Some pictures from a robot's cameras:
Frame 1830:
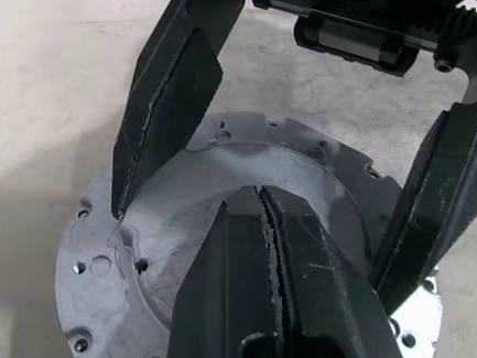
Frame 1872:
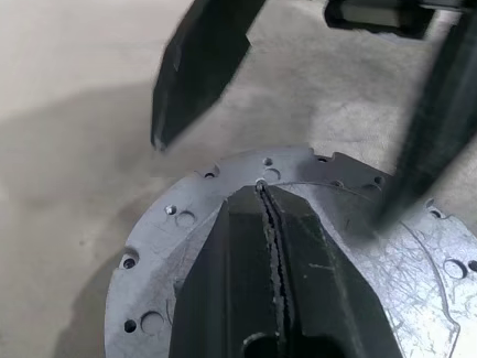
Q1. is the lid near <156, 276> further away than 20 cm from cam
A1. No

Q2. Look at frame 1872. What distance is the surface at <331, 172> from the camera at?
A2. ~12.1 cm

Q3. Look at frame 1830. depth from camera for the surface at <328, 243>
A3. ~7.8 cm

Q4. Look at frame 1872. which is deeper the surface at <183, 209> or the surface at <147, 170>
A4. The surface at <147, 170>

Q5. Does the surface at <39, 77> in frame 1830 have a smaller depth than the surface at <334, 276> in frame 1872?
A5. No

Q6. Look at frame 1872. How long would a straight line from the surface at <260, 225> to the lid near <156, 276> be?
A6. ~3.3 cm

